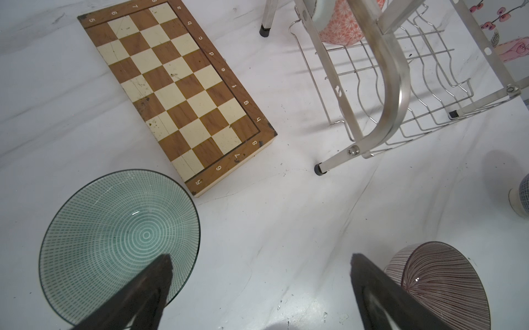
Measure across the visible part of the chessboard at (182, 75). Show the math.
Physical span ≈ 12.0 cm
Opposite edges: (135, 108), (218, 52)
Span in pixels = √((218 - 135)² + (108 - 52)²) = 100 px
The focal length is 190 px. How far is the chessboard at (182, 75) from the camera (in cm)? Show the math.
Distance from the camera = focal length · physical span / span in pixels = 190 · 12.0 / 100 = 22.8 cm
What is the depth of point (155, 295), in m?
0.082
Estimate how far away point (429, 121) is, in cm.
34.1
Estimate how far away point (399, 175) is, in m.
0.297
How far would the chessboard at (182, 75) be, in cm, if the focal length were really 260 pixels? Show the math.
Distance from the camera = focal length · physical span / span in pixels = 260 · 12.0 / 100 = 31.2 cm
